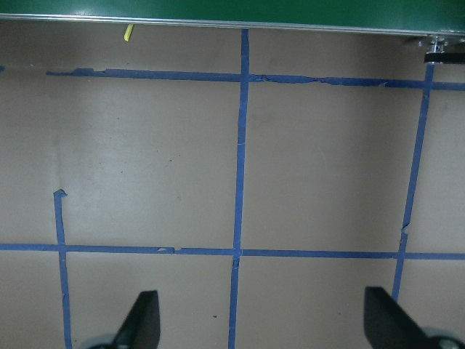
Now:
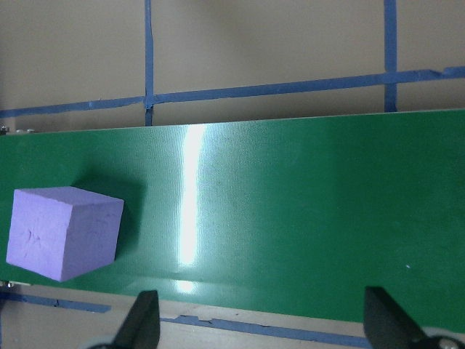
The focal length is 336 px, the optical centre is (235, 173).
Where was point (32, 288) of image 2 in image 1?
out of view
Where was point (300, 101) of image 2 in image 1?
out of view
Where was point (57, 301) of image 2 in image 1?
out of view
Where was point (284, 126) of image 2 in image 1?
out of view
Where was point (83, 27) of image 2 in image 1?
out of view
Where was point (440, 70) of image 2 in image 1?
out of view
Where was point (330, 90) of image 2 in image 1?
out of view
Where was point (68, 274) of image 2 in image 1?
out of view
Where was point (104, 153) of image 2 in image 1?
out of view
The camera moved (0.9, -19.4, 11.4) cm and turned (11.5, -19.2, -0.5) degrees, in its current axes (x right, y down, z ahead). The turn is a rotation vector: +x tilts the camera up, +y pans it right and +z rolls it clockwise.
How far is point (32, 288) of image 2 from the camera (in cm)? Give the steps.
Match in image 1: out of view, so can't triangulate
Depth ≈ 43.2 cm
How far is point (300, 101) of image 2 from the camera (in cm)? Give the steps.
Match in image 1: out of view, so can't triangulate
Depth ≈ 32.5 cm
